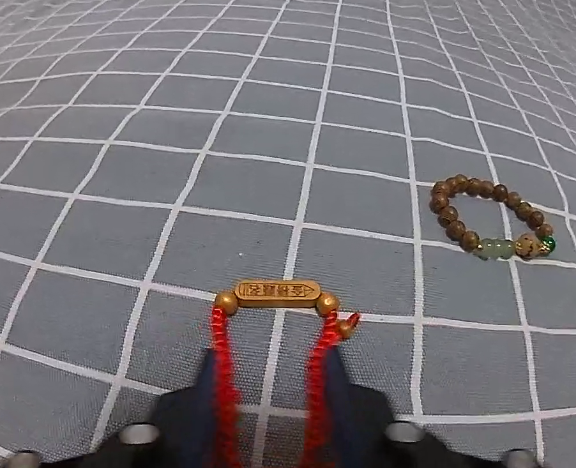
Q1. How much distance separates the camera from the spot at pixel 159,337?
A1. 4.8 inches

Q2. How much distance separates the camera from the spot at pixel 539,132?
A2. 9.3 inches

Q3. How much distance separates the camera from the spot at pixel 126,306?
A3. 5.0 inches

